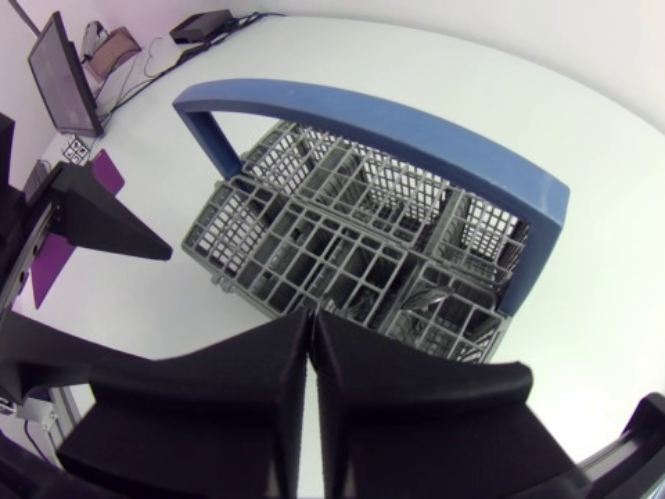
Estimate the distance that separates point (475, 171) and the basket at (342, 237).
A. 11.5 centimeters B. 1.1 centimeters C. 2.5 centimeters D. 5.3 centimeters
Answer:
A
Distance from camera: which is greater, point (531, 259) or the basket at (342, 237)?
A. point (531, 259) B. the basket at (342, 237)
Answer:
B
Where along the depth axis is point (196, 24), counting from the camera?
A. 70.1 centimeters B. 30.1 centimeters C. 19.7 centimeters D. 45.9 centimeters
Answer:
A
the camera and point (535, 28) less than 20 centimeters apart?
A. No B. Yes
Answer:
A
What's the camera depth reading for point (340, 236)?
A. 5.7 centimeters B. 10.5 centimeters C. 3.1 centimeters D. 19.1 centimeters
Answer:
D
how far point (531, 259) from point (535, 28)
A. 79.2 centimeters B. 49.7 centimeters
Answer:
B
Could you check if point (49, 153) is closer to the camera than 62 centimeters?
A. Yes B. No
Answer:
B
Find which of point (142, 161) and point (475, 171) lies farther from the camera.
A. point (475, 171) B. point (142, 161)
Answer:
B
